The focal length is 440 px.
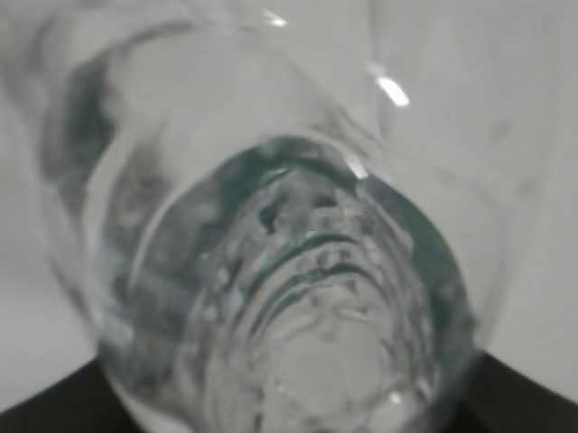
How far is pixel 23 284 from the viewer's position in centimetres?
28.2

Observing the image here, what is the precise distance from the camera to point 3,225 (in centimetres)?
28.4

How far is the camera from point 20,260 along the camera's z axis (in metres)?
0.285

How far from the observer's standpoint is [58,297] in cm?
29.4

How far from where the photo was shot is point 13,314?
27.3 centimetres

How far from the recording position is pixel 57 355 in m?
0.284
